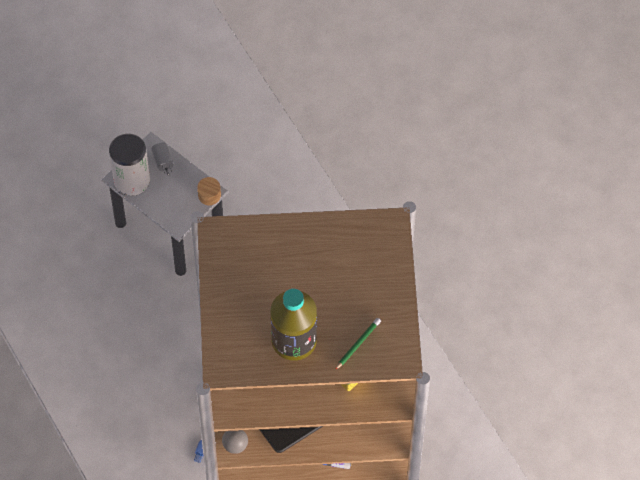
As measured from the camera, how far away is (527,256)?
5.449m

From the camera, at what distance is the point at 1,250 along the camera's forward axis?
14.635 feet

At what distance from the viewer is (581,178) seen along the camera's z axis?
218.15 inches

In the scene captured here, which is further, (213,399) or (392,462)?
(392,462)

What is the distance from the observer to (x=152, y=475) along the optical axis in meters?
4.258

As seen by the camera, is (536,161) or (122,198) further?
(536,161)

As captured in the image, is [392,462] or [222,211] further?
[222,211]

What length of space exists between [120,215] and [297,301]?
996mm

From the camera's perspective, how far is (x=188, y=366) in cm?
435.5

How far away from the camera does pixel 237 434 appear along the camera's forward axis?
12.752ft

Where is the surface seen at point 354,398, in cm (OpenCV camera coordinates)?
(5.5, 25.2, 378.3)

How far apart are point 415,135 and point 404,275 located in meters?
1.919

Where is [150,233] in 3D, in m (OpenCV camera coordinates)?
(-0.319, -0.012, 4.478)

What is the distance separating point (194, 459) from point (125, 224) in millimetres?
497

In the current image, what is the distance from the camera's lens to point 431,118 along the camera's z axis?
5613 millimetres

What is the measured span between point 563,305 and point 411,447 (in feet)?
5.256

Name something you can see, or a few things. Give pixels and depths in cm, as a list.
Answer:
- cylinder [209, 191]: 428.9 cm
- can [129, 164]: 421.4 cm

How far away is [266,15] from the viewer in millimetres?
5741
